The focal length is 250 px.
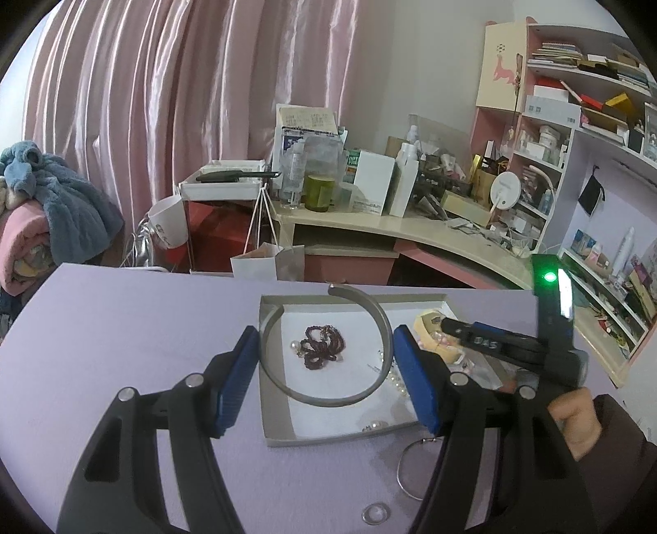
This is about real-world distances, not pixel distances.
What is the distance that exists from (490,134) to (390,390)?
1.355 metres

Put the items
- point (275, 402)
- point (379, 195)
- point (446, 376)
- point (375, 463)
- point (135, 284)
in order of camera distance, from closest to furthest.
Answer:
point (446, 376), point (375, 463), point (275, 402), point (135, 284), point (379, 195)

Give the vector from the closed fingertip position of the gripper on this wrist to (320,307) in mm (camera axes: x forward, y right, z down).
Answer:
(212, -10, 19)

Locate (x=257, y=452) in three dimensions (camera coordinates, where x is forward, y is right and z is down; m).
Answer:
(0.173, -0.062, 0.163)

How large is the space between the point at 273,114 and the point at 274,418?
96.3 cm

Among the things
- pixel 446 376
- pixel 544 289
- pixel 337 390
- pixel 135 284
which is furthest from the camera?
pixel 135 284

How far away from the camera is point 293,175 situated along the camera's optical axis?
63.6cm

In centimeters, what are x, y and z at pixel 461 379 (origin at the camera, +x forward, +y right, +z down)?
(7.2, 4.6, 3.8)

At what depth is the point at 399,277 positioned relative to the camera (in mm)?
874

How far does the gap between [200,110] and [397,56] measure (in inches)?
32.71

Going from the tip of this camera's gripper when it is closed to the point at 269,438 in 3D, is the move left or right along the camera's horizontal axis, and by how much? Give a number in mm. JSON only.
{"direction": "left", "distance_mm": 47}

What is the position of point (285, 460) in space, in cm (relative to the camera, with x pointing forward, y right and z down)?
(17.2, -3.7, 16.8)

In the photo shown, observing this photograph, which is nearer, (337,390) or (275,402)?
(275,402)

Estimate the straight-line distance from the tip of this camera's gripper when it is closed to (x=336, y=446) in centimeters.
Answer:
14.3

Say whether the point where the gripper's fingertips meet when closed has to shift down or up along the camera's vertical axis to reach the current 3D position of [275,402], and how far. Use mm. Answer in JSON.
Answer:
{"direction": "down", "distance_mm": 96}

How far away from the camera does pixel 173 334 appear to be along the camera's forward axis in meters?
0.262

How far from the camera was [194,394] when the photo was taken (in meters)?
0.064

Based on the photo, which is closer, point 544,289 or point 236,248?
point 544,289

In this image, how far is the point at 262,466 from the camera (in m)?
0.163

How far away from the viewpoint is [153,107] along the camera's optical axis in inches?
23.19

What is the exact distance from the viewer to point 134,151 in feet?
2.195

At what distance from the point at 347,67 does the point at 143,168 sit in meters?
0.858

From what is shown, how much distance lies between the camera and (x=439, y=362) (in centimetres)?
8.4

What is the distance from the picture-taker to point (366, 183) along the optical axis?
0.732 meters

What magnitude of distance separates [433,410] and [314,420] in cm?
18.5

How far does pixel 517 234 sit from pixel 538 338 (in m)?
0.921

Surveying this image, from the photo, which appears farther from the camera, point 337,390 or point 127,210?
point 127,210
